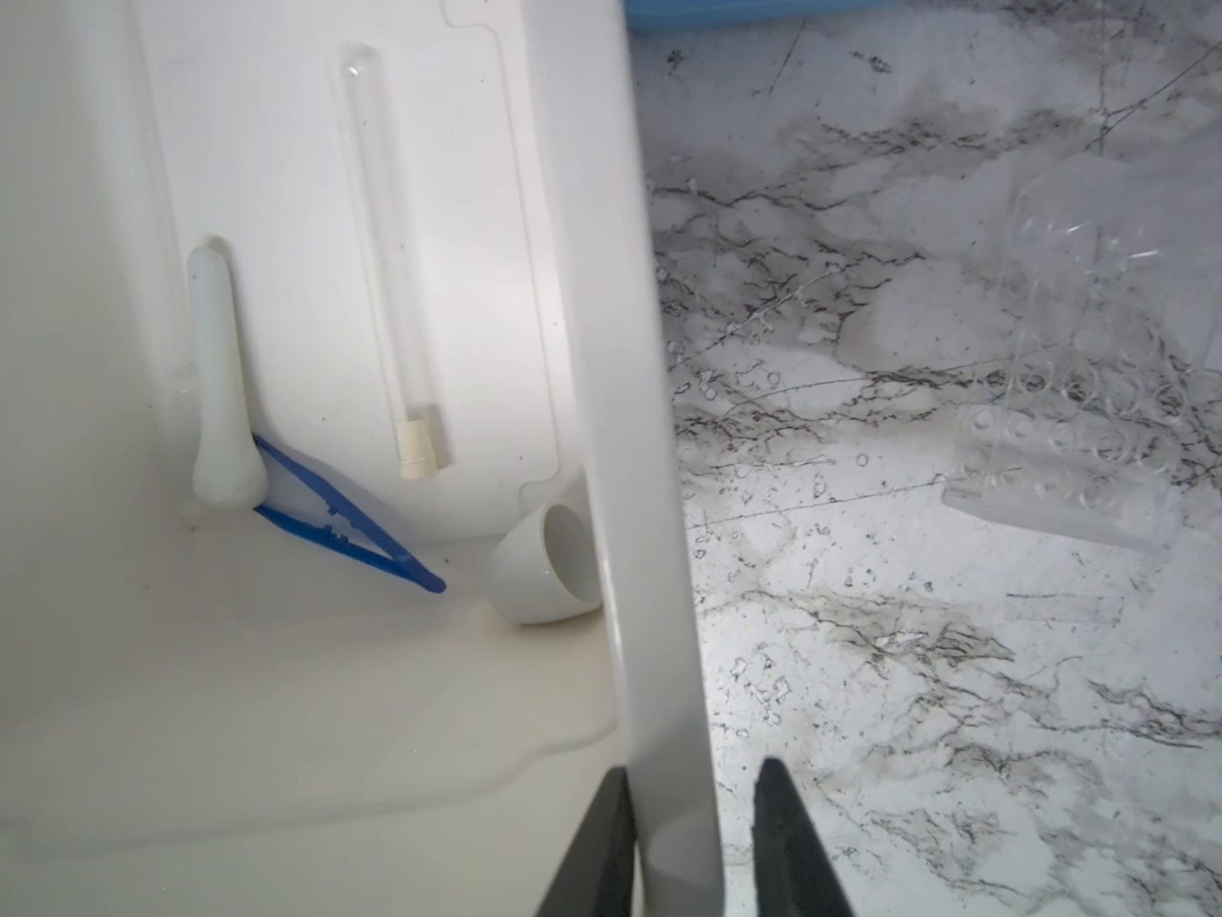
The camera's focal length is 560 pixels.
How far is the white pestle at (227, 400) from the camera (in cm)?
21.1
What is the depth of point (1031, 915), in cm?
28.9
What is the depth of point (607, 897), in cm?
6.8
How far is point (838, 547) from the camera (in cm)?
25.9
